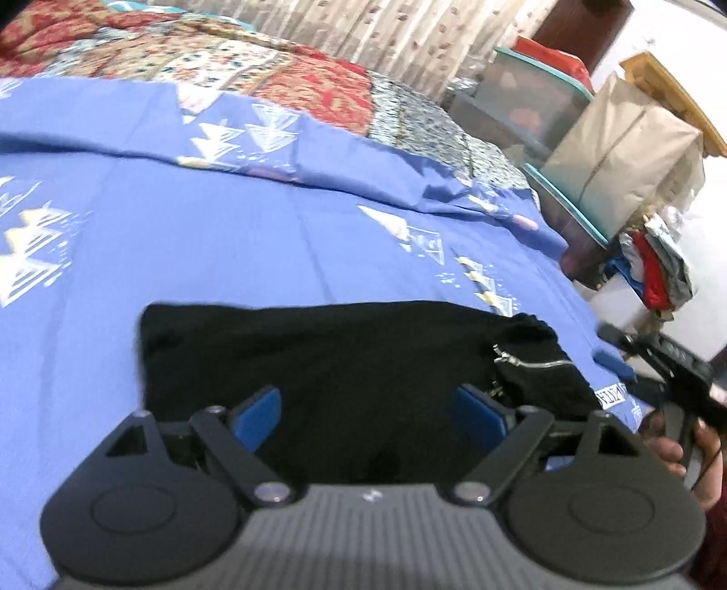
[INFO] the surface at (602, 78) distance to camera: 114.4 cm.
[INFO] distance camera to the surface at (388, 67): 109.6 cm.
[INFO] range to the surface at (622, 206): 66.7 cm.
